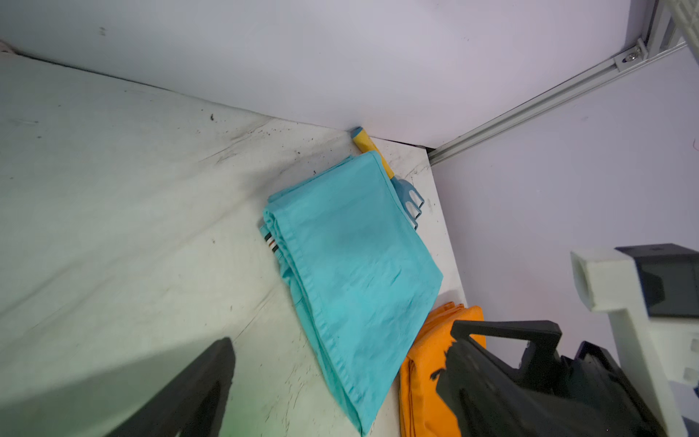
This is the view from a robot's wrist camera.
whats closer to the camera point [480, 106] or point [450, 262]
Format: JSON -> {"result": "point [480, 106]"}
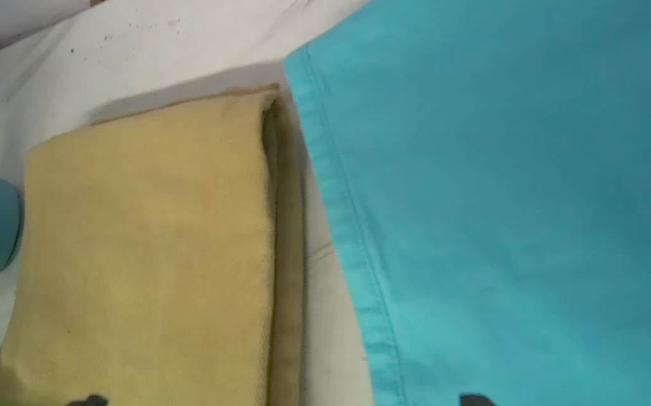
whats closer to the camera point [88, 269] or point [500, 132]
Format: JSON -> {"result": "point [500, 132]"}
